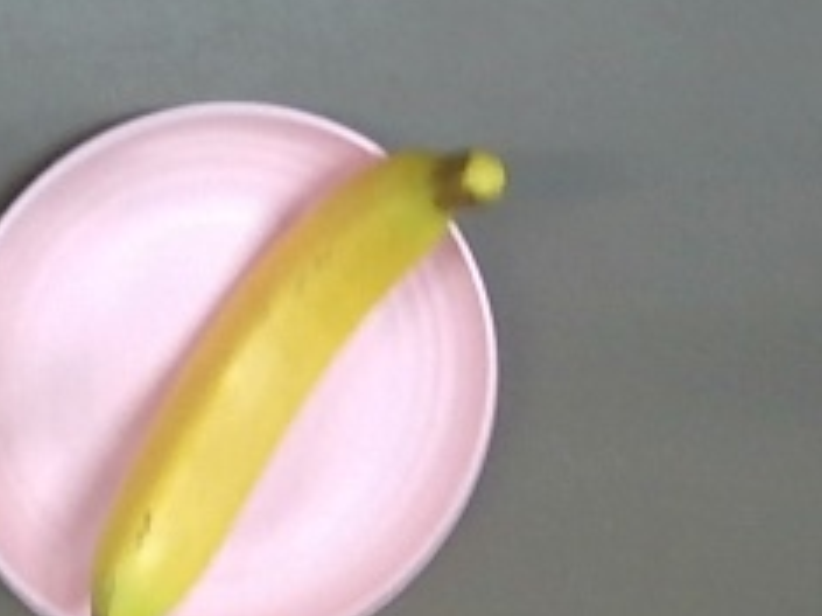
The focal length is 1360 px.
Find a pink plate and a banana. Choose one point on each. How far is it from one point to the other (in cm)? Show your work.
Pink plate: pixel (113, 253), depth: about 47.3 cm
Banana: pixel (299, 302), depth: about 44.9 cm
Gap across the image: about 6.5 cm
Depth gap = 47.3 - 44.9 = 2.4 cm
Straight-line distance = sqrt(gap across the image^2 + depth gap^2) = sqrt(6.5^2 + 2.4^2) = 6.9 cm
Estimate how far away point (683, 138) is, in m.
0.53
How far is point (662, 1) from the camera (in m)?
0.52
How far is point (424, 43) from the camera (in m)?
0.50
